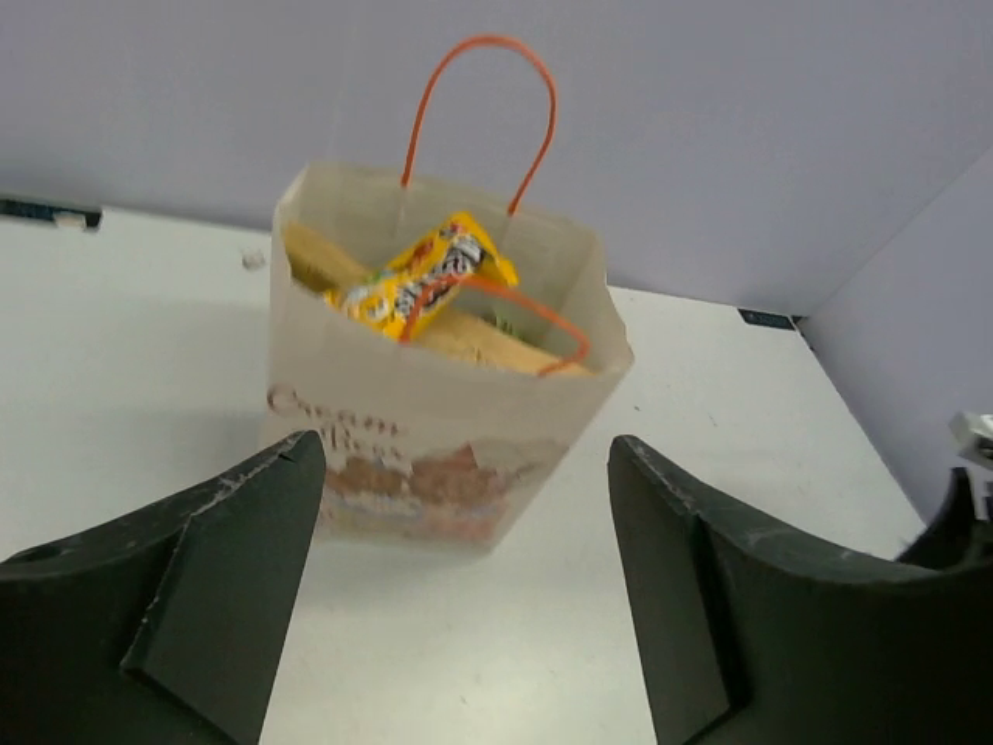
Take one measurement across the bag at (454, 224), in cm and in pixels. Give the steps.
Actual span ≈ 46.5 cm
Edge pixels: (442, 541), (461, 44)
Span in pixels = √((461 − 442)² + (541 − 44)²) = 497 px
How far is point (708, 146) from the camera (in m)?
0.724
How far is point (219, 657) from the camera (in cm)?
9.5
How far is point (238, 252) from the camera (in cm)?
67.1
